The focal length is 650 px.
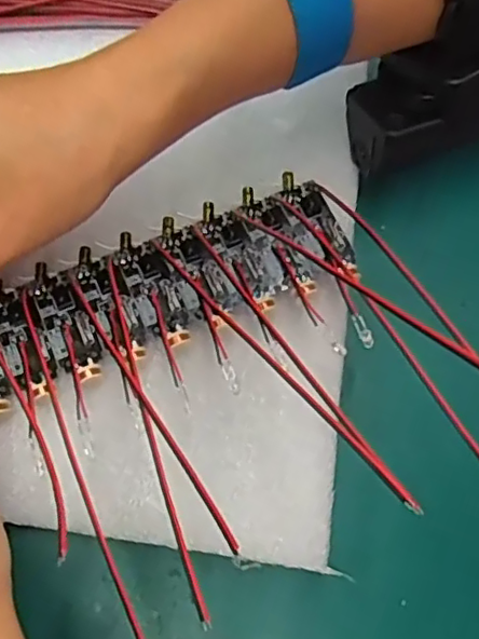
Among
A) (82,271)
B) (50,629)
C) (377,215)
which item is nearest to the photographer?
(50,629)

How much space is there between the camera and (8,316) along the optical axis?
21.6 centimetres

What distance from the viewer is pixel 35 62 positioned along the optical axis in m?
0.26

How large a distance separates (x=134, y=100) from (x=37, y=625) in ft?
0.52

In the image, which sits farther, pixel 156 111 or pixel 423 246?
pixel 423 246

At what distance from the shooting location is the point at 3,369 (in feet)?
0.69

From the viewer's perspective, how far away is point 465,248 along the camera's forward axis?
259mm

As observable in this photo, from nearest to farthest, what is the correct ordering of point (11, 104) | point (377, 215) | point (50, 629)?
point (11, 104)
point (50, 629)
point (377, 215)

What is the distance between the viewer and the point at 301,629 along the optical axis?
21.2cm

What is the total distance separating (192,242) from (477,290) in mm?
113

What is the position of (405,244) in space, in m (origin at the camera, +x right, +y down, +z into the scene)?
(0.064, -0.029, 0.257)

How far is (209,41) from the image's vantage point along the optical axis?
179mm

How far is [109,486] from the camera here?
20.3cm

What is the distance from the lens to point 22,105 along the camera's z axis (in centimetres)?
17.0

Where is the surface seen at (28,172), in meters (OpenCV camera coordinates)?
(-0.057, -0.040, 0.172)

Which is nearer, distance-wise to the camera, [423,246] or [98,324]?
[98,324]

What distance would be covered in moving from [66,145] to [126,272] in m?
0.06

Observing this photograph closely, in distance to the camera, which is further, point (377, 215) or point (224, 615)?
point (377, 215)

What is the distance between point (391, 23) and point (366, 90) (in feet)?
0.13

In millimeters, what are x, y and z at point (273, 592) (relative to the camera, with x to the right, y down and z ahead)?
(11, 91, 214)

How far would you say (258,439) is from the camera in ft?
0.70
